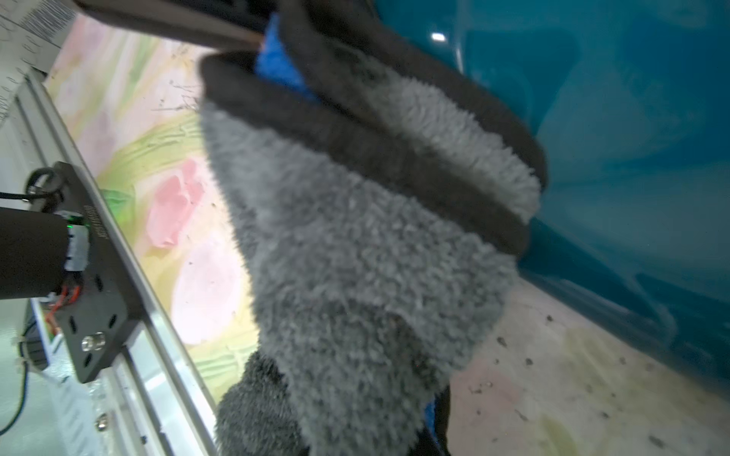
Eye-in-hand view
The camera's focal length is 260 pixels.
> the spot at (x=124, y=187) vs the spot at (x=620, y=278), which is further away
spot at (x=124, y=187)
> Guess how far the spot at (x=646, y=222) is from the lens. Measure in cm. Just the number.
9.3
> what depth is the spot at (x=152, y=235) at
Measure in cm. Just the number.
19.7
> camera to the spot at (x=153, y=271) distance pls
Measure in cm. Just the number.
19.0
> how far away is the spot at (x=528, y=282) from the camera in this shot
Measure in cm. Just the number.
10.6
